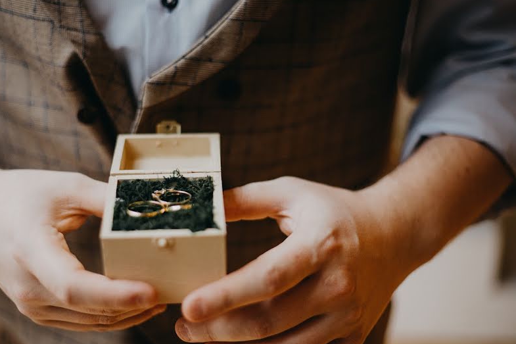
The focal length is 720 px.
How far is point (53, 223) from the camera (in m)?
0.337
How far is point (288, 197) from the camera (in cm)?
34.2
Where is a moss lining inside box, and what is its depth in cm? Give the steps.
Location: (167, 218)
Edge pixels: (114, 205), (211, 202)
Size in the image = √((211 - 114)² + (205 - 202)²) = 97 px
Real size ≈ 4.4 cm
Distance from the camera = focal length × real size / size in the image = 720 × 4.4 / 97 = 32.7 cm
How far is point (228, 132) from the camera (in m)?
0.423
